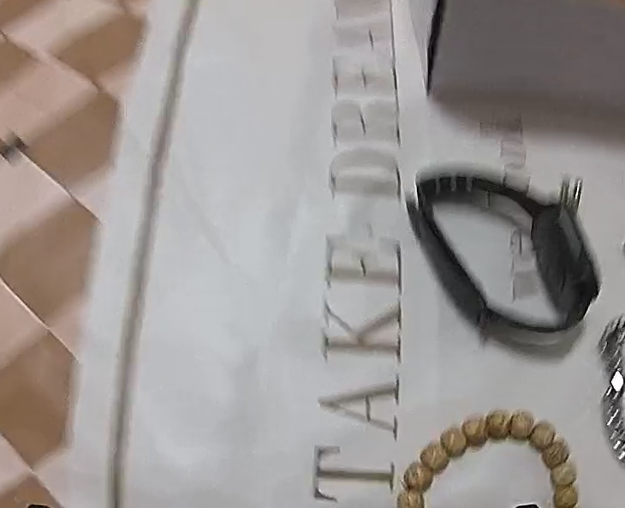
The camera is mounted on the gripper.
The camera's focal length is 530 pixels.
For the point at (389, 81) versus the point at (588, 496), the deeper object is the point at (389, 81).
For the point at (80, 406) versus the point at (11, 92), the deeper object is the point at (11, 92).
For the point at (133, 403) versus the point at (323, 66), the deeper object is the point at (323, 66).
The real-world distance between the point at (588, 496) and the point at (323, 66) is approximately 21.1cm.
In camera coordinates, the point at (395, 439) has a depth of 17.3cm.
The point at (133, 403) and the point at (80, 406) are 2.4cm apart.
